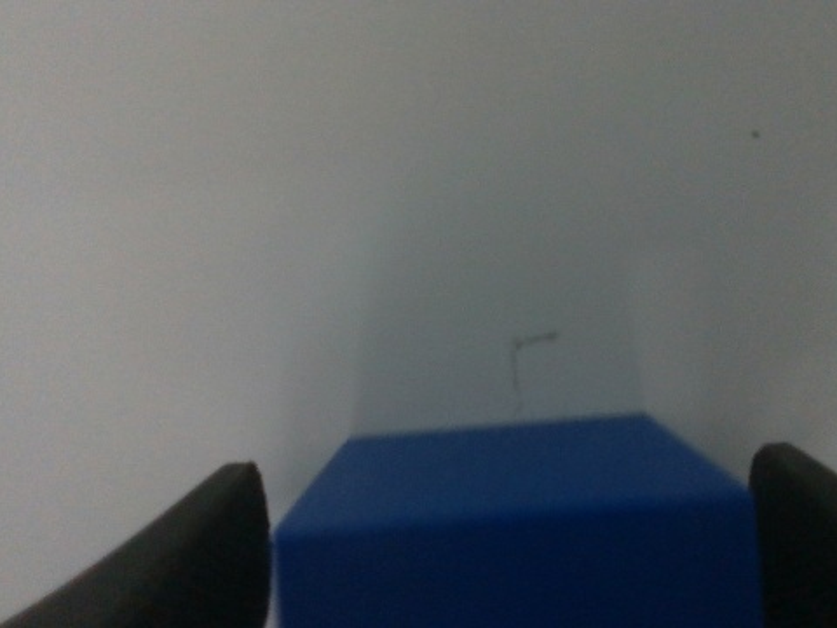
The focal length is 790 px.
Q: The blue cube within 40 millimeters of the fingers' ends?
(1) No
(2) Yes
A: (2) Yes
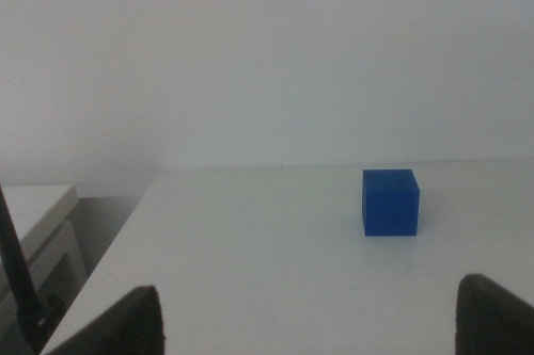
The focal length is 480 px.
Q: The blue cube within 600 millimeters of the fingers' ends?
(1) No
(2) Yes
A: (2) Yes
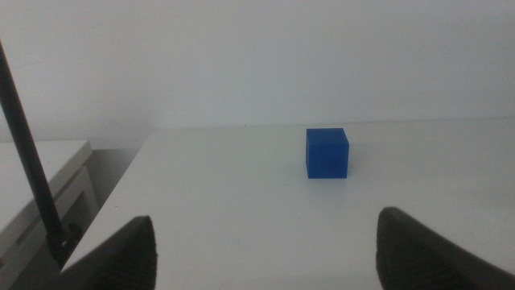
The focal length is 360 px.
Q: The blue cube within 500 millimeters of the fingers' ends?
(1) No
(2) Yes
A: (2) Yes
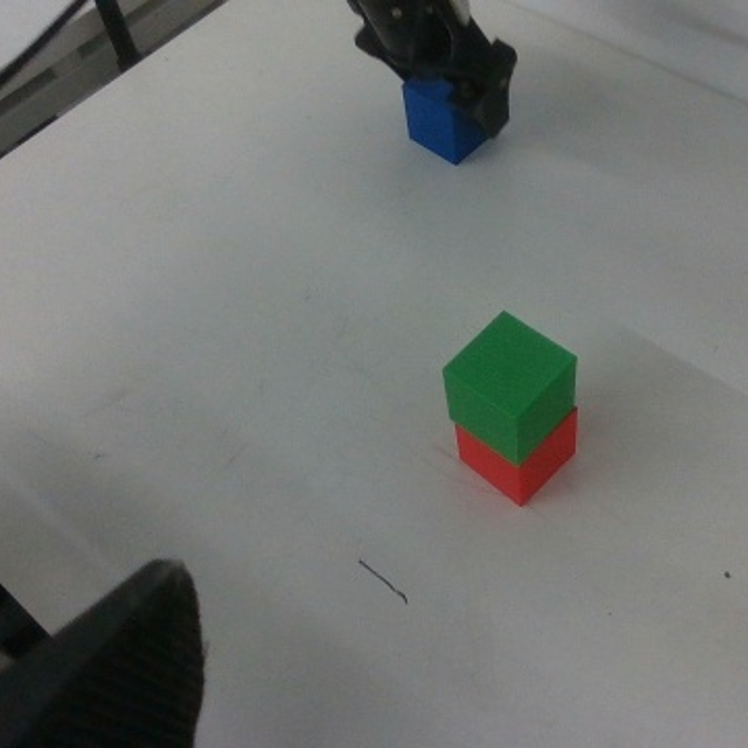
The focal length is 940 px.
Q: The green cube @ 510,375 within 700 millimeters of the fingers' ends?
(1) No
(2) Yes
A: (2) Yes
